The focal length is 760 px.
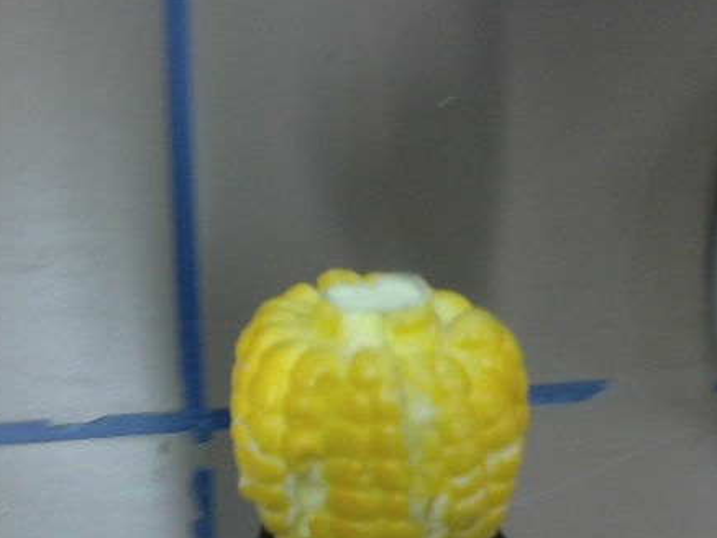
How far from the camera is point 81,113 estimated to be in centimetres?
29.9

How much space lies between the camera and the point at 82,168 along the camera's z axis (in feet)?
0.995

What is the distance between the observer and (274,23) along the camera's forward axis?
0.992 ft

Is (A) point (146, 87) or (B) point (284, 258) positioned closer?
(A) point (146, 87)

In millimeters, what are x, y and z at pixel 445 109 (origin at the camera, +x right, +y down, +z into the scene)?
(36, -67, 319)

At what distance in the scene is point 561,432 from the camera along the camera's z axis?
35.8cm

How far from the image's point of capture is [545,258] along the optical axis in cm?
33.9

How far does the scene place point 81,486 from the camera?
0.332m

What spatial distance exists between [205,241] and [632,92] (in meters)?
0.191

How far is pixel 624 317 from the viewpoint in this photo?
35.0cm

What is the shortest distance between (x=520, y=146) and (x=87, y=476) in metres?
0.237

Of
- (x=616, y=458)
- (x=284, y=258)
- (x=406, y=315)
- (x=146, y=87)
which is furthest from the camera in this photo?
(x=616, y=458)

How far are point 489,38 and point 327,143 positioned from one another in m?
0.080

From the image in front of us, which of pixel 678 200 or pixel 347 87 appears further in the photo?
pixel 678 200

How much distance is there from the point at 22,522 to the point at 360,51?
252 millimetres

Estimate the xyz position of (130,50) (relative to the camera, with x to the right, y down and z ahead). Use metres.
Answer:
(-0.091, -0.088, 0.296)

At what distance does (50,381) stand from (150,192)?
9.3 cm

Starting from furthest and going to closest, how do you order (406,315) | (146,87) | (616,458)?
1. (616,458)
2. (146,87)
3. (406,315)

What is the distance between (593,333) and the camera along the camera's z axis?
0.350 meters

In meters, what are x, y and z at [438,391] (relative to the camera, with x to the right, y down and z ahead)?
(0.012, 0.018, 0.113)

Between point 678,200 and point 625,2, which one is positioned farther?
point 678,200

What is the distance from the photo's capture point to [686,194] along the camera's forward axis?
34.2 cm

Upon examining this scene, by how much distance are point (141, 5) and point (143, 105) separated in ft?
0.128
